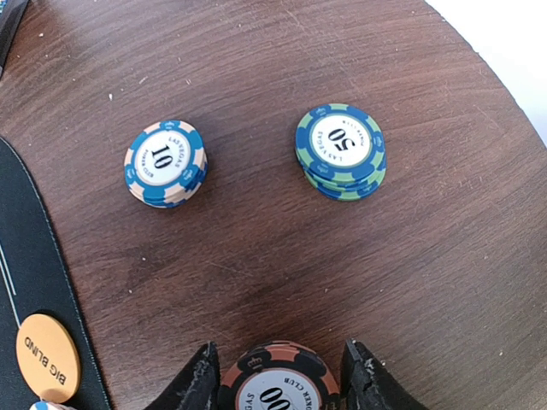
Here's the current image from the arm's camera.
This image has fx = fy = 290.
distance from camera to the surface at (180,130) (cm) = 12.6
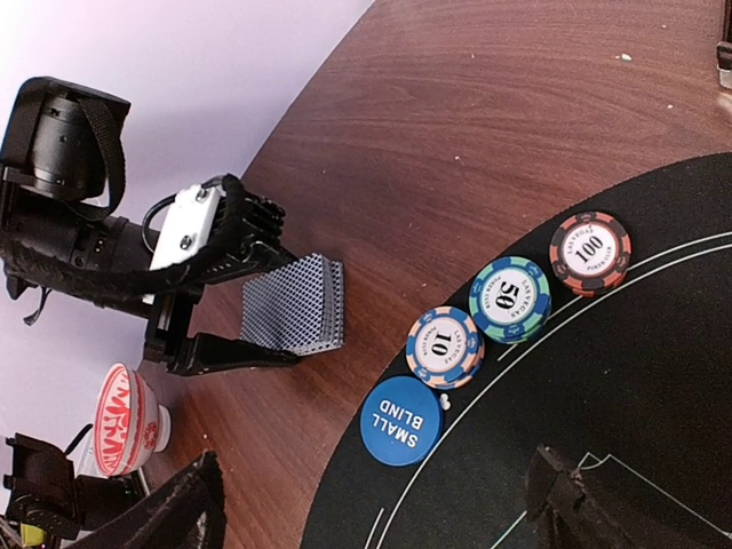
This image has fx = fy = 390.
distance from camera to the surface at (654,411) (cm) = 12.5
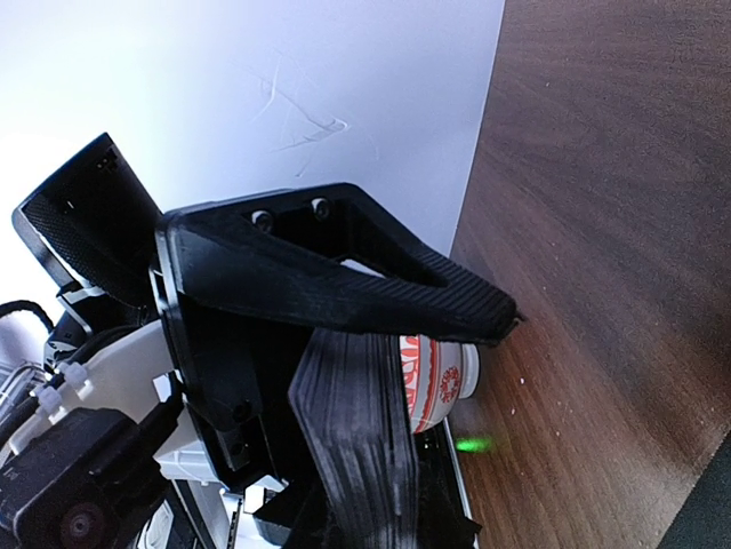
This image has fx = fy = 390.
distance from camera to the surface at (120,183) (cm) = 14.5
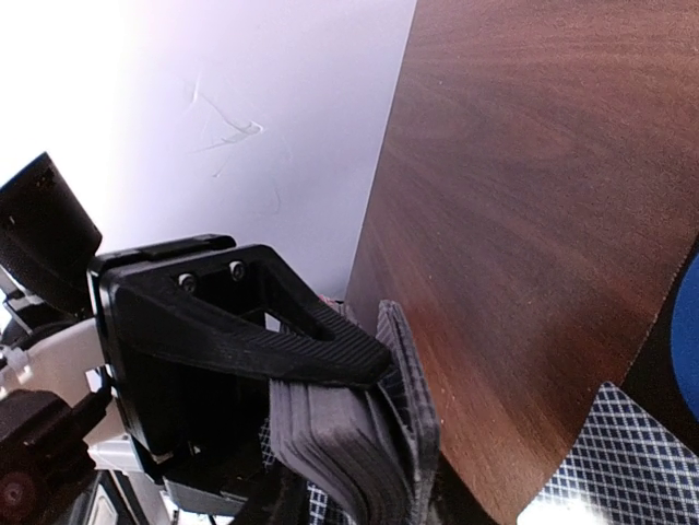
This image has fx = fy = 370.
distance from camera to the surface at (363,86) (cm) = 38.0
